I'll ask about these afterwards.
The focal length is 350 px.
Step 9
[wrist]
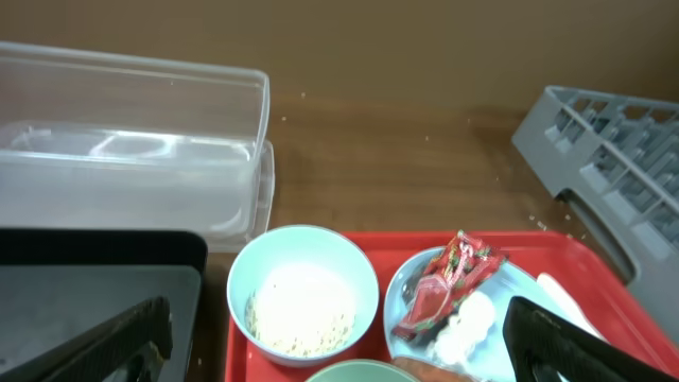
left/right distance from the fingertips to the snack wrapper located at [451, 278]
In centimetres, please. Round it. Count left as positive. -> -10
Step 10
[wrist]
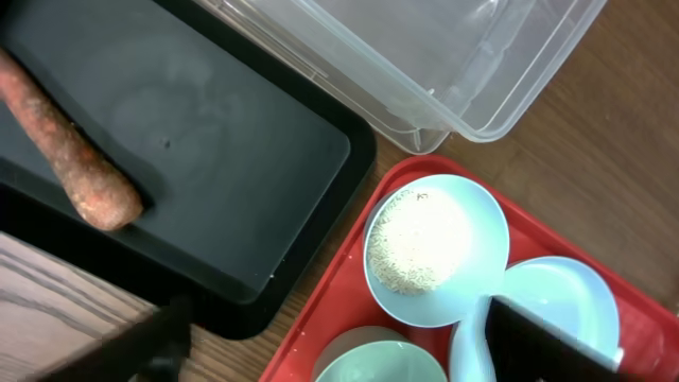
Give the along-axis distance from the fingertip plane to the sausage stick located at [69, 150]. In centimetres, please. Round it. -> 14
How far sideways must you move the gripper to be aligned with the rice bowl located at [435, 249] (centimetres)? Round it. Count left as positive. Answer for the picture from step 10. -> -8
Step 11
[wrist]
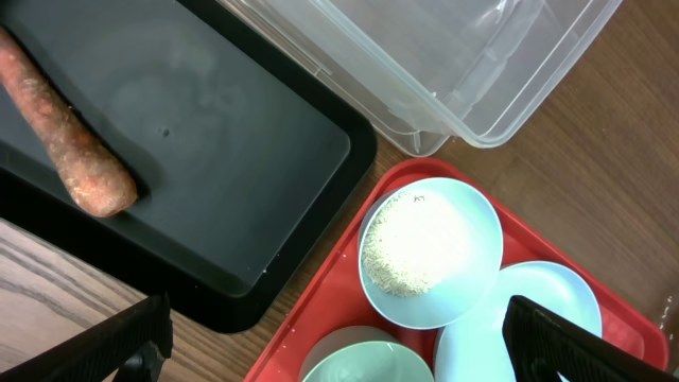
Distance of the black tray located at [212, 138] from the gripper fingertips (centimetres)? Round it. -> 20
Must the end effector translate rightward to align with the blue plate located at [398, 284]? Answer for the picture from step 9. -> yes
